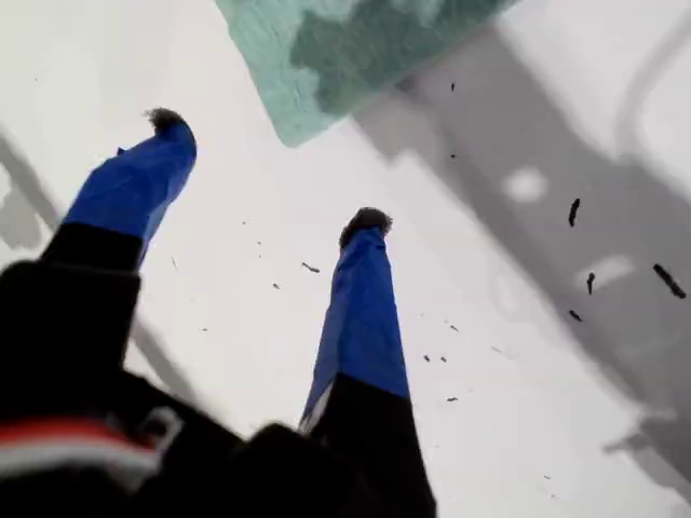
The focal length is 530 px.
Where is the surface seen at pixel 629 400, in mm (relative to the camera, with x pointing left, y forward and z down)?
(-116, 215, 57)

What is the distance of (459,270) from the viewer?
22.9 cm

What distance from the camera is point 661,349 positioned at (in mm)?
198

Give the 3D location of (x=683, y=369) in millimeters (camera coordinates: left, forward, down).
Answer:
(-126, 196, 41)

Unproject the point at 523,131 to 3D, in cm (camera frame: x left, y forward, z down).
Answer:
(-6.4, 18.8, -4.5)

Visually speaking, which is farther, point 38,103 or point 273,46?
point 38,103

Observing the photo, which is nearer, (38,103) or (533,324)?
(533,324)

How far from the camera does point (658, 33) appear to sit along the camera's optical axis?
0.155 meters

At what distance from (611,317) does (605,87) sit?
0.086m

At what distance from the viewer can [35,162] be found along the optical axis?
14.70 inches

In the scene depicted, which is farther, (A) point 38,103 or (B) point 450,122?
(A) point 38,103

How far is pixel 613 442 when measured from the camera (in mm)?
230

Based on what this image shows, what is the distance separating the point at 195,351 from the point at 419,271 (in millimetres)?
205

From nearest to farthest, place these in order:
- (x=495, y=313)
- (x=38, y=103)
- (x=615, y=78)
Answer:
1. (x=615, y=78)
2. (x=495, y=313)
3. (x=38, y=103)

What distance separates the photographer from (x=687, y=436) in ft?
0.687

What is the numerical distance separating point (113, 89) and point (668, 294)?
28.2 cm

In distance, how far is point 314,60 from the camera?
218 mm

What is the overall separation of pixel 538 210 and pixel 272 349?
0.191 m

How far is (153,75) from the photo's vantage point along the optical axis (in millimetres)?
271

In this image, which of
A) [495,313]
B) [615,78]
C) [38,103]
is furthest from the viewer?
[38,103]

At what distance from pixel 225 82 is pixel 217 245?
9.7 centimetres

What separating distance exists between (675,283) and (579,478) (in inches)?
4.60

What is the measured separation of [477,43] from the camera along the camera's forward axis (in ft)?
0.597
